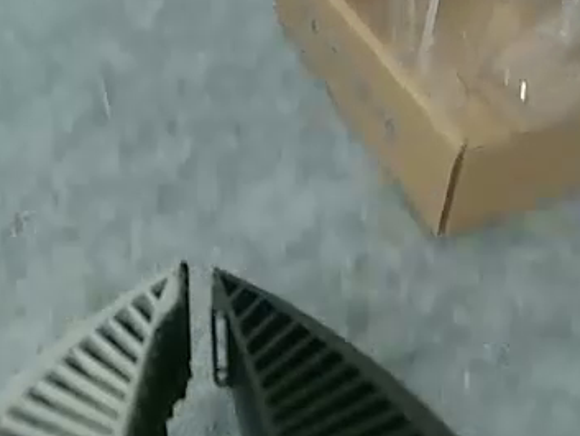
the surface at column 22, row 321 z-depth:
25.8 cm
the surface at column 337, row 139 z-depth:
30.8 cm
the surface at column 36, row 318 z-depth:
25.8 cm
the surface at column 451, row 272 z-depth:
25.7 cm
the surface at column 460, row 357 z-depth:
23.7 cm
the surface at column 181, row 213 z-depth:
28.5 cm
